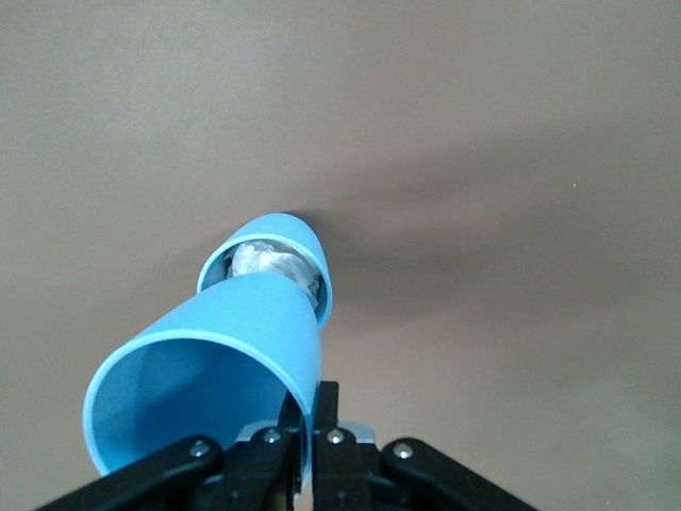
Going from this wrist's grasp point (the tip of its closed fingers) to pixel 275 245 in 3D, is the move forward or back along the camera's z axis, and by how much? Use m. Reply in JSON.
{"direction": "forward", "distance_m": 0.065}

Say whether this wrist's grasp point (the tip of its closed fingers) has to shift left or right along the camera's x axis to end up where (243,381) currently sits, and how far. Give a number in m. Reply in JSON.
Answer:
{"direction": "left", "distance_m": 0.040}

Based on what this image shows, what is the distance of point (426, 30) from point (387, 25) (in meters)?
0.028

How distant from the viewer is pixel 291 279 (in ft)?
0.732

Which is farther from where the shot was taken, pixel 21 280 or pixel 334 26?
pixel 21 280

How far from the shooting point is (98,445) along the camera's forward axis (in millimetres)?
137

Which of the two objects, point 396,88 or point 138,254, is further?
point 138,254

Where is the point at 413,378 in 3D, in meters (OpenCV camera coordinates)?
(0.065, 0.113, 0.384)

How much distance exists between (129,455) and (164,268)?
0.691ft

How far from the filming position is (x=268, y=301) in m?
0.163

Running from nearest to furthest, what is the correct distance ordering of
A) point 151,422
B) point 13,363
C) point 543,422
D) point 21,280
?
point 151,422
point 21,280
point 13,363
point 543,422

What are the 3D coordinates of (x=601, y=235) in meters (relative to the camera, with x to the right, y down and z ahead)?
(0.220, -0.018, 0.347)

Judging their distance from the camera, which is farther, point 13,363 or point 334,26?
point 13,363

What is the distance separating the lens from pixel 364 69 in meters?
0.296

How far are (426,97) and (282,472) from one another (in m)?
0.275

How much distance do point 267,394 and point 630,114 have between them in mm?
334

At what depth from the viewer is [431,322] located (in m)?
0.365

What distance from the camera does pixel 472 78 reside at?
0.988ft

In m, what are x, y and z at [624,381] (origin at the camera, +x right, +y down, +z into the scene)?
(0.274, 0.122, 0.398)

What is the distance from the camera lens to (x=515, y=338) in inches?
14.78

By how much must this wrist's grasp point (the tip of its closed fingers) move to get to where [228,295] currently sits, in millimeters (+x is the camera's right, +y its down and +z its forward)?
(-33, -45, -5)

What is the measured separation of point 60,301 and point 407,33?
1.138 feet

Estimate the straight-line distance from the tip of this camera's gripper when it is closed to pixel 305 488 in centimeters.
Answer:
30.7

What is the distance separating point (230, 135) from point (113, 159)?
3.55 inches

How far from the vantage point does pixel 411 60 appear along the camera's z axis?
0.968 ft

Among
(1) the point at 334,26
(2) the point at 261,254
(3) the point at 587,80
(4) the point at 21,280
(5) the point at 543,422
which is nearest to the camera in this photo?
(2) the point at 261,254

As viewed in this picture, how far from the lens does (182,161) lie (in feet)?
1.017
